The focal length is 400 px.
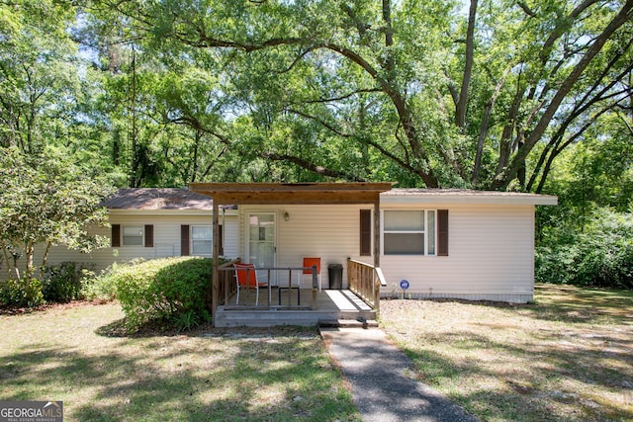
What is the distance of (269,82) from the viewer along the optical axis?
14.6 metres

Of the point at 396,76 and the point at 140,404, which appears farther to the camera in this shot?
the point at 396,76

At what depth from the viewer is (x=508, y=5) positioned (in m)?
16.6

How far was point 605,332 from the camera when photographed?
7426 millimetres

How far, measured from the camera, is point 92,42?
65.2 feet

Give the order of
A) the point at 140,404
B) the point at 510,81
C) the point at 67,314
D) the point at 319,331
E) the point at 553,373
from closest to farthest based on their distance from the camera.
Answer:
1. the point at 140,404
2. the point at 553,373
3. the point at 319,331
4. the point at 67,314
5. the point at 510,81

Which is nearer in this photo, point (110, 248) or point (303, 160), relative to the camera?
point (110, 248)

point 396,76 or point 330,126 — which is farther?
point 330,126

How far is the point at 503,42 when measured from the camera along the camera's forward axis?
16312mm

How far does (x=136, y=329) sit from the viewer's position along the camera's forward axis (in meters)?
7.20

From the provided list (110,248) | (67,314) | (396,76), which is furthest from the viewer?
(396,76)

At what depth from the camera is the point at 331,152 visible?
20.1m

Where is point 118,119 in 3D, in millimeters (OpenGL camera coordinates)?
(-10319, 4787, -20812)

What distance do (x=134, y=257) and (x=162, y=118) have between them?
9855 millimetres

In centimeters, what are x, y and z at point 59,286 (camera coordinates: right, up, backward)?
(-681, -200, -1062)

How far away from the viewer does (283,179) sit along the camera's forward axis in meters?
21.5

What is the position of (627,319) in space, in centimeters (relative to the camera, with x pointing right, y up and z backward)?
(670, -234, -862)

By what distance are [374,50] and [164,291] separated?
11948 millimetres

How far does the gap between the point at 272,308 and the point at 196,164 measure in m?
17.0

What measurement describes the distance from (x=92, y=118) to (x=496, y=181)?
64.3 ft

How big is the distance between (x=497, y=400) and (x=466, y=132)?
16.0 metres

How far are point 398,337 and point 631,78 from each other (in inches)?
745

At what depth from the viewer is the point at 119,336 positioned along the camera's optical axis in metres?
6.98
